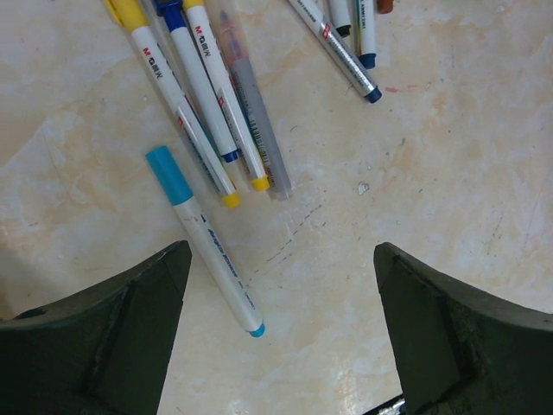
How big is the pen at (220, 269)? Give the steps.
Actual size ≈ 12.1 cm
Opposite edges: (154, 149), (258, 336)
Size in the image = sqrt((258 - 154)^2 + (336 - 149)^2) = 214 px
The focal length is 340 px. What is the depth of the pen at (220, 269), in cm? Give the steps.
Distance = focal length * actual size / size in the image = 340 * 12.1 / 214 = 19.2 cm
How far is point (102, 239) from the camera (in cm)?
17.5
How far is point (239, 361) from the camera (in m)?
0.210
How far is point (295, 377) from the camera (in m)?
0.225
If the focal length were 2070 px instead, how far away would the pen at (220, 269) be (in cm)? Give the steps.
Distance = focal length * actual size / size in the image = 2070 * 12.1 / 214 = 117.0 cm
